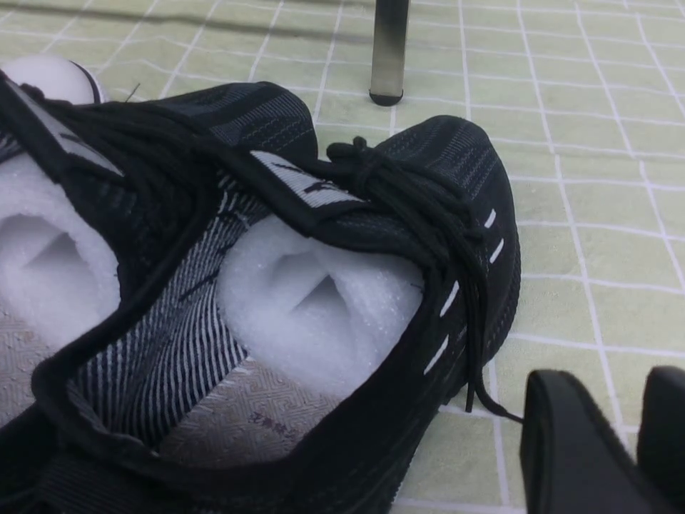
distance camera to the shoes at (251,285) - 22.8 cm
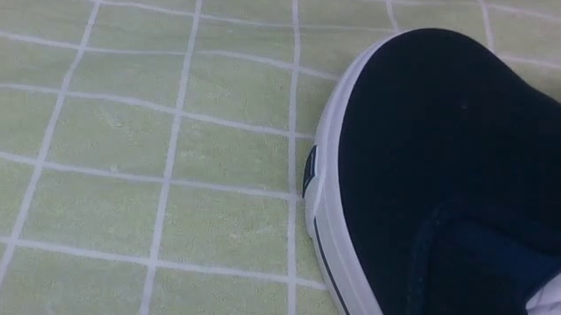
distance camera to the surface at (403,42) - 32.7 cm
